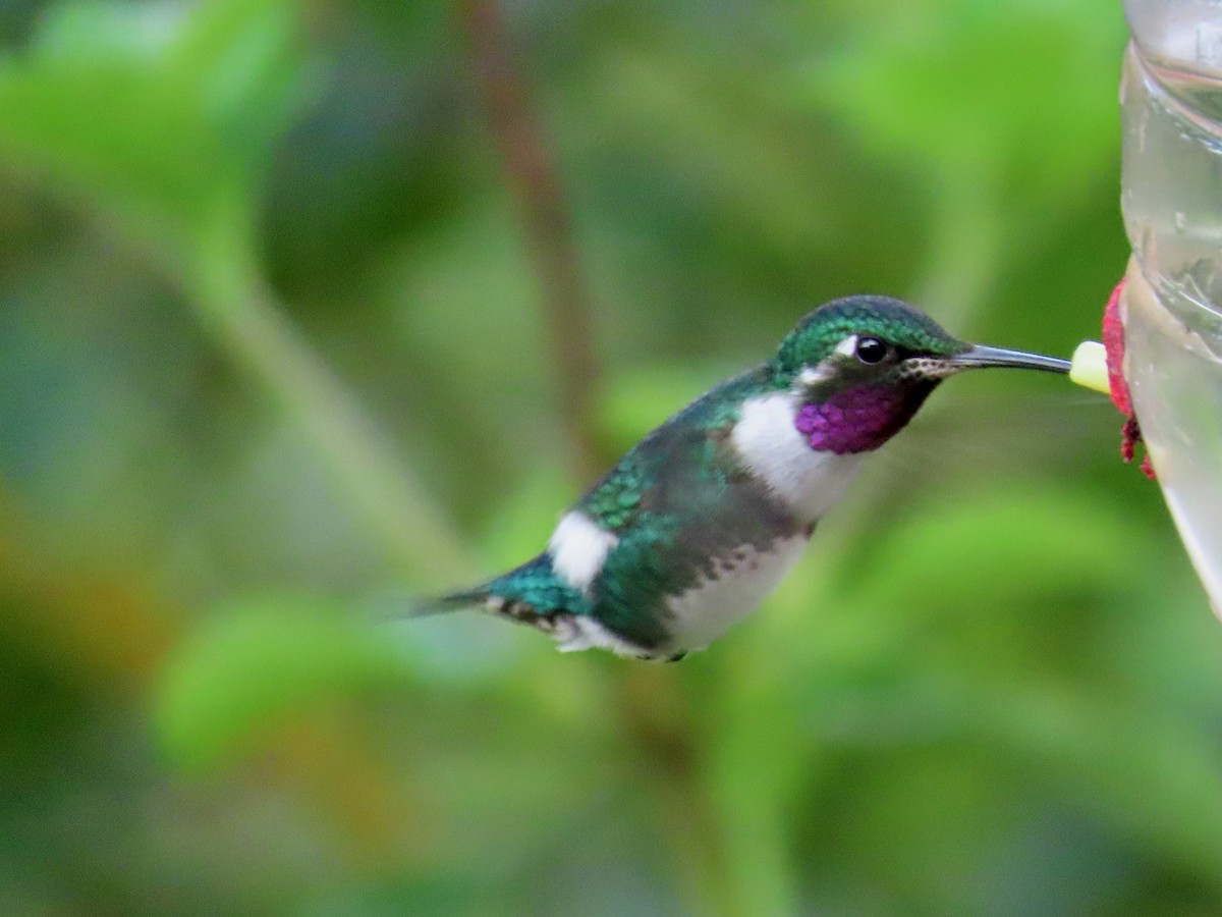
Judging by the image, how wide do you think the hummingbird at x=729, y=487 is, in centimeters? around 2.1 cm
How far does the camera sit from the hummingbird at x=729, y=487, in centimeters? around 29.1 cm
